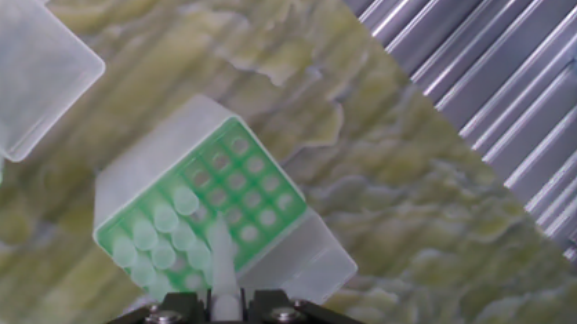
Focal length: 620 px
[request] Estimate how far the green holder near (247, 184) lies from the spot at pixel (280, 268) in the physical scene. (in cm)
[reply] 14.6 cm or so.
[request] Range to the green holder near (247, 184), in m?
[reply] I'd estimate 0.421 m.
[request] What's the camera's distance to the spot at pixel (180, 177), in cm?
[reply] The camera is 40.6 cm from the spot at pixel (180, 177).
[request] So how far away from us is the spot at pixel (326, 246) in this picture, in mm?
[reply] It's roughly 519 mm from the lens.
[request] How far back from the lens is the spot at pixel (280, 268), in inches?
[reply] That's 21.4 in.
